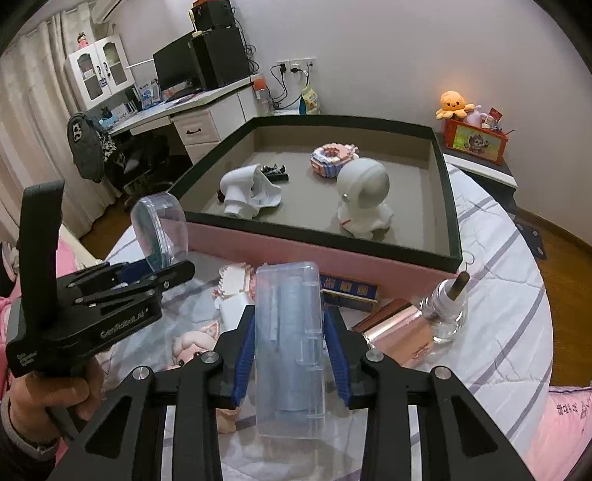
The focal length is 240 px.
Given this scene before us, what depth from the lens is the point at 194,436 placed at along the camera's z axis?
1.53 inches

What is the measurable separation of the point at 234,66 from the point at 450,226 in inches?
56.63

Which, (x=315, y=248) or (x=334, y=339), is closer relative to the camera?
(x=334, y=339)

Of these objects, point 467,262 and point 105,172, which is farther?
point 105,172

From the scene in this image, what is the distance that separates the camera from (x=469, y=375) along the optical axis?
0.115m

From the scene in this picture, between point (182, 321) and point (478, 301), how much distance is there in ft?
0.856

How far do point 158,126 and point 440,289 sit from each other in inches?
61.68

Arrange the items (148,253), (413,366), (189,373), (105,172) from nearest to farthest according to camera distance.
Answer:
1. (189,373)
2. (413,366)
3. (148,253)
4. (105,172)

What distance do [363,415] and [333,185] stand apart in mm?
239

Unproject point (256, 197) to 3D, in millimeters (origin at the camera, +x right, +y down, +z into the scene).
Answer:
(-40, -45, 239)

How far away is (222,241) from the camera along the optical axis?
0.669ft

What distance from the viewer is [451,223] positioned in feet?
0.494

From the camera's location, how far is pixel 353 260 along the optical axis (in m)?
0.155

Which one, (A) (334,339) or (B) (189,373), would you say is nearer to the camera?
(B) (189,373)

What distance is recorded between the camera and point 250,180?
219mm

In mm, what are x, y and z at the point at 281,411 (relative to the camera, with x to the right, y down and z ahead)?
(-6, 71, 79)

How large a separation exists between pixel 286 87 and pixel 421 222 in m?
1.405

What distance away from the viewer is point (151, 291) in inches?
5.17

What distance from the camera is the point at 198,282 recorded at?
21.1cm

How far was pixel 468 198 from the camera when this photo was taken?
0.233 metres

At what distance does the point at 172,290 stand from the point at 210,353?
164 millimetres

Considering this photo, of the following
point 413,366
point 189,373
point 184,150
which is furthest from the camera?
point 184,150

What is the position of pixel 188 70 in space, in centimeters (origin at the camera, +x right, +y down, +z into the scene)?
(-72.5, -119.0, 117.8)
